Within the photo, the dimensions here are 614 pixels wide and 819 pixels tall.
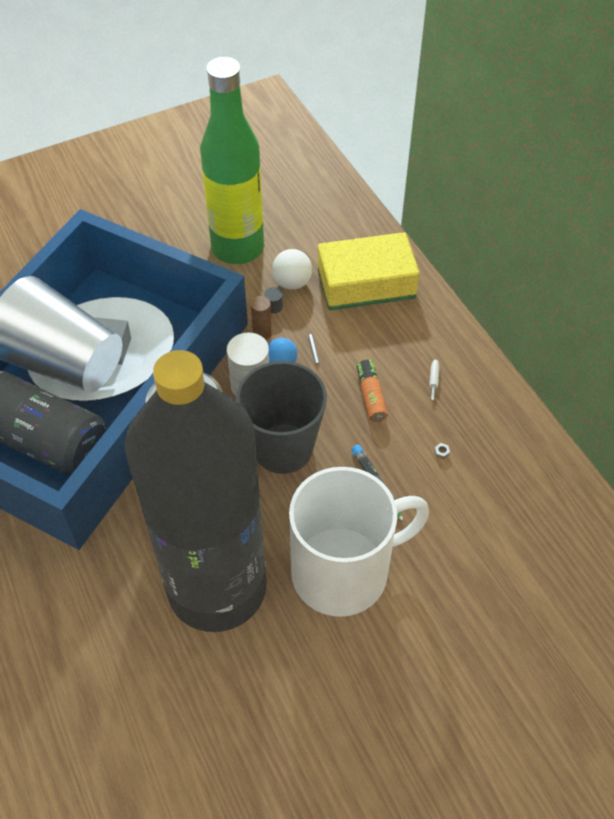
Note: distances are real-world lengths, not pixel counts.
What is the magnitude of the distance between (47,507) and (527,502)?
43.1cm

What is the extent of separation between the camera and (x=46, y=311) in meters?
0.871

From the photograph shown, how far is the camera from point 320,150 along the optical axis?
116.3 cm

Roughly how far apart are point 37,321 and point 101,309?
13.4 cm

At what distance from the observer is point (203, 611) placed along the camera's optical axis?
0.773 metres

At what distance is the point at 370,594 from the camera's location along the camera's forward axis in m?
0.800

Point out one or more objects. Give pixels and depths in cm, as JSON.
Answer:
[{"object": "sponge", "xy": [368, 271], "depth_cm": 99.3}, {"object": "cup", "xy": [55, 337], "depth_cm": 86.4}]

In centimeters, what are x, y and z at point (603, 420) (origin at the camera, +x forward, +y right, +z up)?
(128.9, 40.2, -1.5)

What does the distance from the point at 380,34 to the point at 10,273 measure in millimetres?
2045

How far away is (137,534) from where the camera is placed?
0.862m

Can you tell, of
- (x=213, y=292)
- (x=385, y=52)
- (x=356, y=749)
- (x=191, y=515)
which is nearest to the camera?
(x=191, y=515)

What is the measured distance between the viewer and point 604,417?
128.4 centimetres

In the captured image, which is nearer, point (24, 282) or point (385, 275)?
point (24, 282)

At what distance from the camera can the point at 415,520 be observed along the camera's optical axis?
81.6 centimetres

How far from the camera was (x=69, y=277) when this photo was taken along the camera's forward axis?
1008mm

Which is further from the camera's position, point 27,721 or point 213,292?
point 213,292

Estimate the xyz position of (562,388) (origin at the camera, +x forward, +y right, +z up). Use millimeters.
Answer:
(1354, 364, 30)

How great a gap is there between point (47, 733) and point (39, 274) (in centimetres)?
44.5
